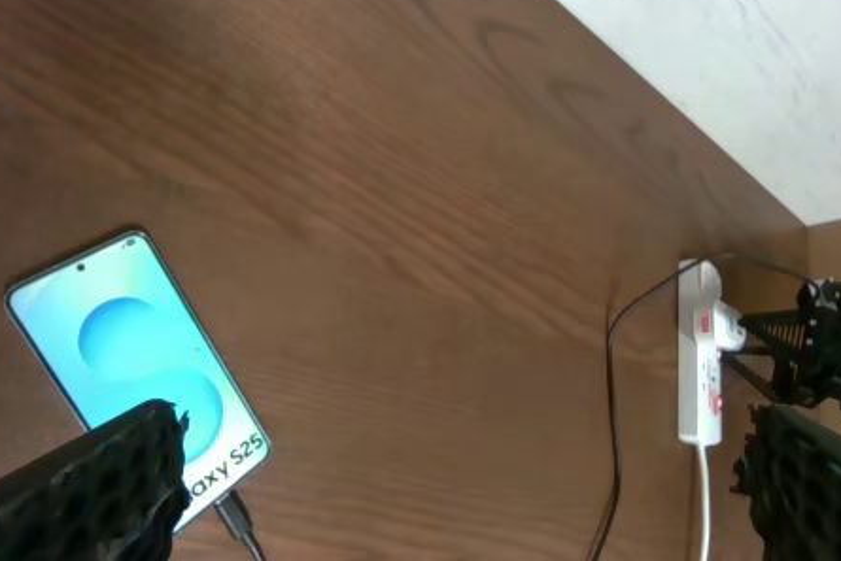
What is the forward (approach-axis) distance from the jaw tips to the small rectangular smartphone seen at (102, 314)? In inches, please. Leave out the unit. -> 7.1
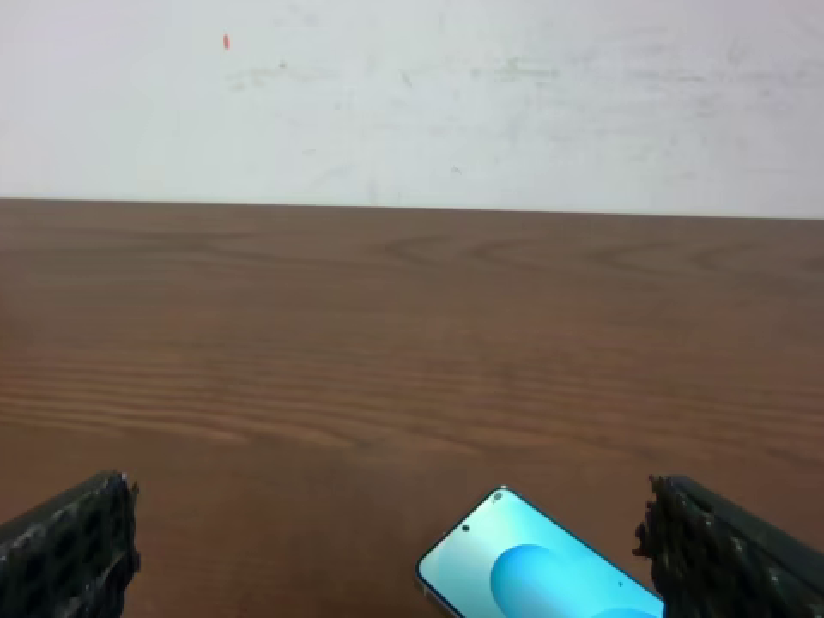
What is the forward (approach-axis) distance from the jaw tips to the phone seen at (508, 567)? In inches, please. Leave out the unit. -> 4.1
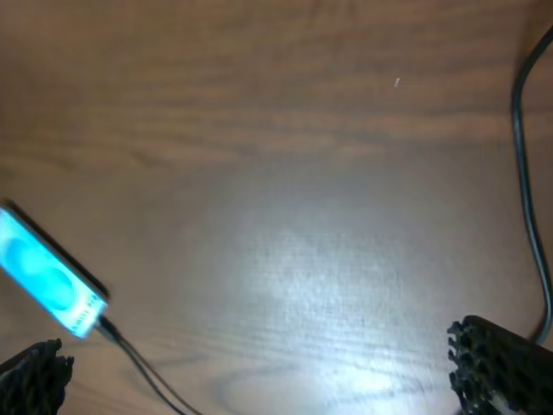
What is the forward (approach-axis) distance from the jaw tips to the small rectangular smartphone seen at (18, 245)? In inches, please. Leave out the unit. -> 10.8
